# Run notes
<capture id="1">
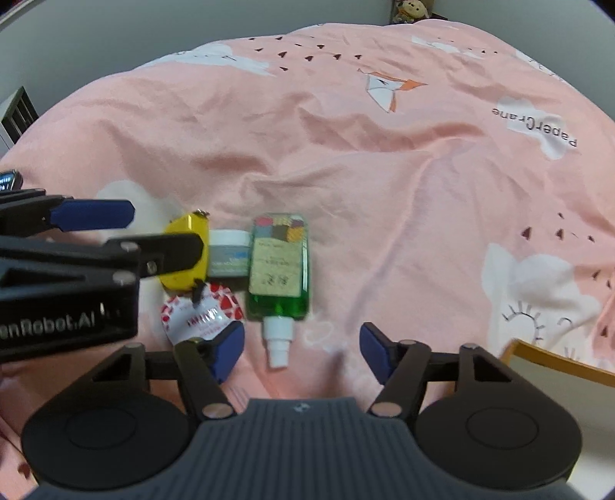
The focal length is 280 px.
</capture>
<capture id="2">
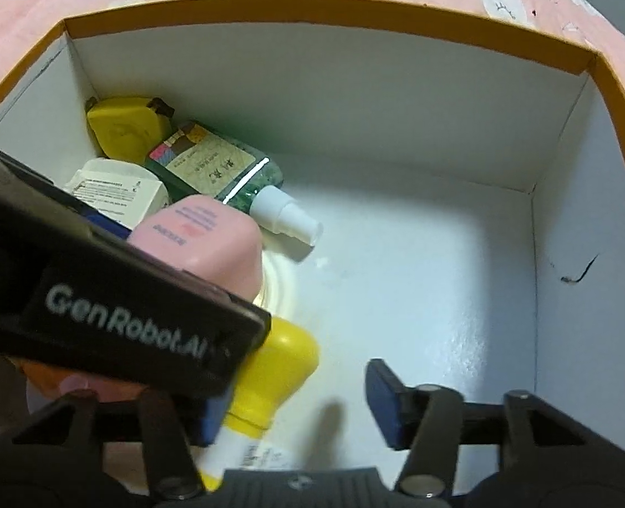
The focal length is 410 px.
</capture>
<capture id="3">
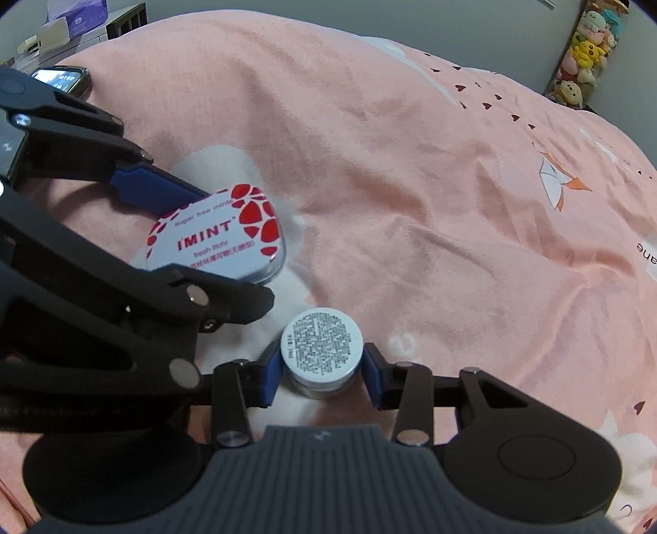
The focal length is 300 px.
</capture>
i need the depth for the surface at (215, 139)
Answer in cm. 13.7
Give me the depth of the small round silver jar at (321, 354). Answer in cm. 12.3
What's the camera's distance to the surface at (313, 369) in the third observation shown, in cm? 11.9
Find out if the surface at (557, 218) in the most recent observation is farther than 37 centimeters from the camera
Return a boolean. False
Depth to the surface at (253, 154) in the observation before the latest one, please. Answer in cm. 23.2
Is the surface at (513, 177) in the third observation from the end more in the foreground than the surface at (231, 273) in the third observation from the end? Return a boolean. False
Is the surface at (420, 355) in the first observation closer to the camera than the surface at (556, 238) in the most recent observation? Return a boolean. True
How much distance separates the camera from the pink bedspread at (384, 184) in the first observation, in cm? 25.5
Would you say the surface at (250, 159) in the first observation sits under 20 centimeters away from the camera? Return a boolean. False
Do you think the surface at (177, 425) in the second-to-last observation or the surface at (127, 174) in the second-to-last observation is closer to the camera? surface at (177, 425) in the second-to-last observation
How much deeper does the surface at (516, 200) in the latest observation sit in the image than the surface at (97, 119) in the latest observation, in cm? 12.6
